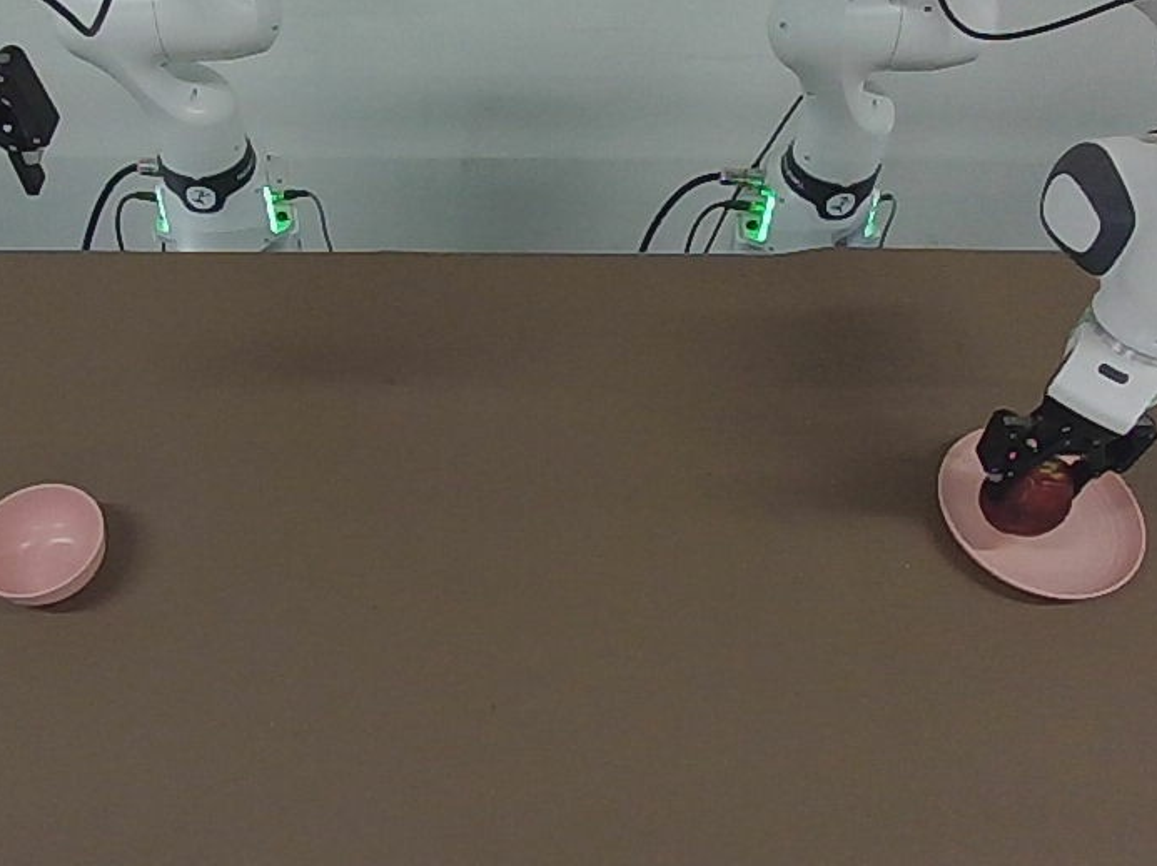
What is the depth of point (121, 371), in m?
1.131
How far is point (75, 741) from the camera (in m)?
0.883
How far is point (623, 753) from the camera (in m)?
0.883
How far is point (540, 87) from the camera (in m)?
1.801
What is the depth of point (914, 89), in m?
1.817
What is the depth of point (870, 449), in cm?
107.2
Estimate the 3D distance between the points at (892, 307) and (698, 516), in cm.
38.1
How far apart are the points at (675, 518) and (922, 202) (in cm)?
132.2
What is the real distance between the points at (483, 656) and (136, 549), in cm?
35.5
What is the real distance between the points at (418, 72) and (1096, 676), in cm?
137.8
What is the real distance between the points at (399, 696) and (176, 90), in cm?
75.3
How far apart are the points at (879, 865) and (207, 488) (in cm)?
70.3
